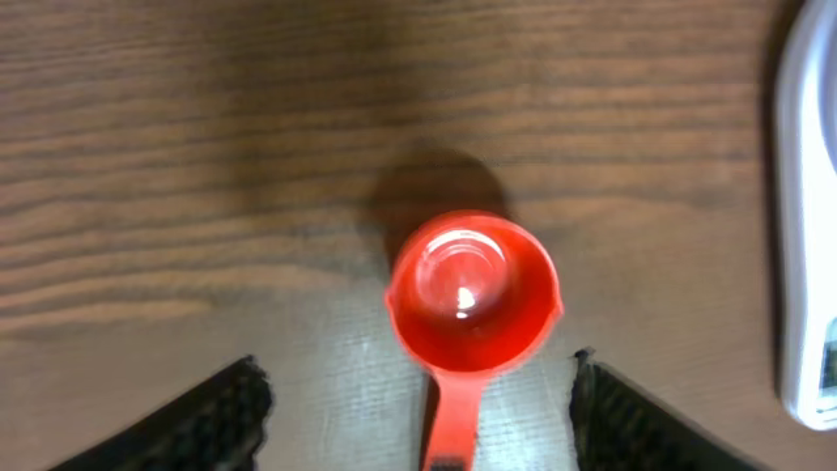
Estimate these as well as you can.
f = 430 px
(1) what in-plane offset gets the end effector aligned with the scale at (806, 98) in the wrist cam view
(Unit: centimetres) Answer in a sentence.
Solution: 15.9 centimetres to the right and 4.7 centimetres up should do it.
(2) Give me the side offset to the scoop, measured from the fingertips. (Unit: centimetres) Tell me briefly.
Solution: 2.3 centimetres to the right, roughly.
(3) What advance is still needed to bring the fingertips level with the scale? (Unit: centimetres) Tell me briefly.
Solution: Estimated 11.0 centimetres.
